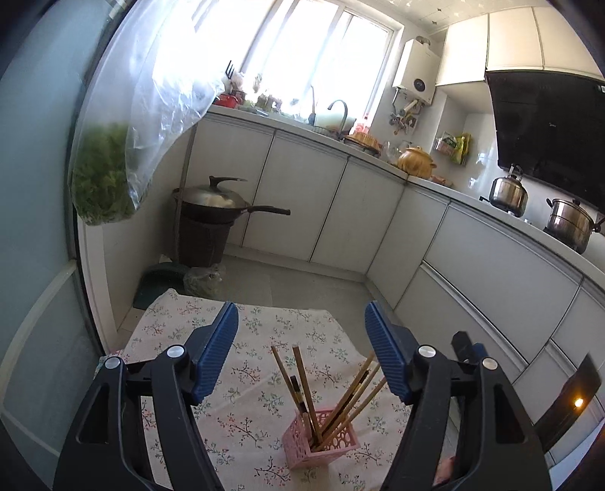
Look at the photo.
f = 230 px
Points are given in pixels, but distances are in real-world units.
Operator: Please estimate how far the spot at 503,234 lies from the spot at 216,238.
Robot: About 115 cm.
Operator: In the actual world, the spot at 364,103 is how far from the spot at 401,278?
Robot: About 139 cm.
Operator: How far away from the viewer does the spot at 430,281 sit?
Robot: About 96 cm.
Operator: Camera distance of the spot at 401,278?
Robot: About 117 cm.
Operator: Tell me how far into the scene the spot at 127,157 sits, measured from the camera.
Robot: About 15 cm.
Operator: How far does the spot at 430,281 sit from the spot at 127,157?
Robot: About 112 cm.
Operator: what is distance of the spot at 216,238 to the camera
Robot: About 94 cm.
Operator: How far into the scene is the spot at 503,234, counting from the camera?
Robot: About 62 cm.
